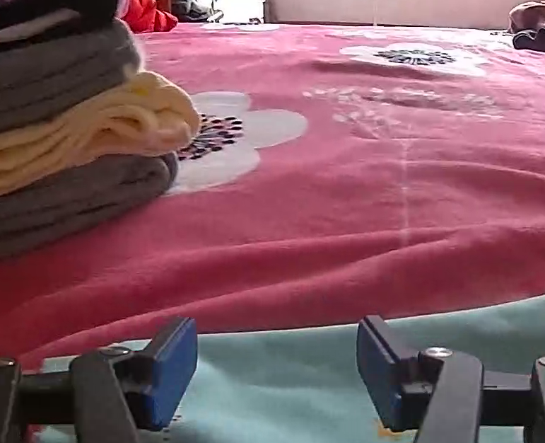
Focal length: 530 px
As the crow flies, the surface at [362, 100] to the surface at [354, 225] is 261 millimeters.
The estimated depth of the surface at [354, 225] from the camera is 315 millimeters.
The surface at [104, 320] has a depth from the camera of 255 millimeters.
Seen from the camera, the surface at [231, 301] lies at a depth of 256 millimeters.
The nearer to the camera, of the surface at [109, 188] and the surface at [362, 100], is the surface at [109, 188].
